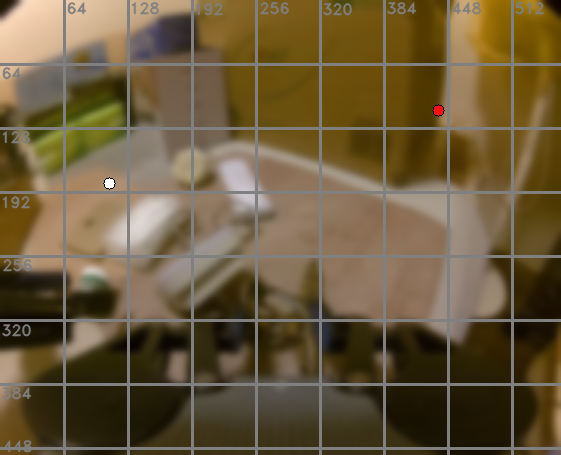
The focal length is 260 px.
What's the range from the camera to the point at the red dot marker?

Roughly 38.1cm

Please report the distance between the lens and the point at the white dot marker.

Roughly 36.2cm

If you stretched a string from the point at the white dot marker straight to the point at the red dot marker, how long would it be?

Roughly 59.9cm

